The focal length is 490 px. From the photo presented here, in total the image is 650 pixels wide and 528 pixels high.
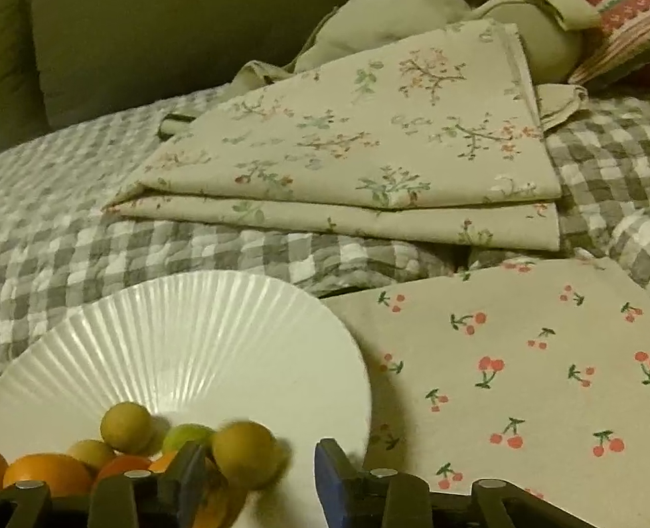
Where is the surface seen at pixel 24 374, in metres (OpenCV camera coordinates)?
(-0.173, 0.061, 0.244)

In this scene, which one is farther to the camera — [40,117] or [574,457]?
[40,117]

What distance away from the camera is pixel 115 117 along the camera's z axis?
66.3 centimetres

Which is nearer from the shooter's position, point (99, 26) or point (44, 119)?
point (99, 26)

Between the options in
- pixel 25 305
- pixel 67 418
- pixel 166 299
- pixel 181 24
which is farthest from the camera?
pixel 181 24

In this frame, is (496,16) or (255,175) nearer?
(255,175)

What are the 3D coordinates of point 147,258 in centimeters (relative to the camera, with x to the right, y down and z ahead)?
(-11.3, -0.6, 30.5)

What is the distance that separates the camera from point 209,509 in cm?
16.4

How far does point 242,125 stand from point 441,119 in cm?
16.9

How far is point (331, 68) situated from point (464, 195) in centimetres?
21.1

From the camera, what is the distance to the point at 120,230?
328 mm

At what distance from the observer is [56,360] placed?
255mm

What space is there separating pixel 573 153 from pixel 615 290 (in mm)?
120

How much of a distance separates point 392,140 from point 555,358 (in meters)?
0.21

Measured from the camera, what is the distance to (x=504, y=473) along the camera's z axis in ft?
0.59

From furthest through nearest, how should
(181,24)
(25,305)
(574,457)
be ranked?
(181,24) > (25,305) > (574,457)

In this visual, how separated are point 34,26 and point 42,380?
0.76 m

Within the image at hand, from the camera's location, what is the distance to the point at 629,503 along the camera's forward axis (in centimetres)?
14.6

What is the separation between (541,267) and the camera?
0.831 ft

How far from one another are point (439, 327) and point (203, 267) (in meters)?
0.15

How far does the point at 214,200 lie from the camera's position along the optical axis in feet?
1.04

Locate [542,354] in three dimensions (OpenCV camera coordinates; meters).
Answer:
(0.103, 0.039, 0.215)

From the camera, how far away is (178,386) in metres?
0.25
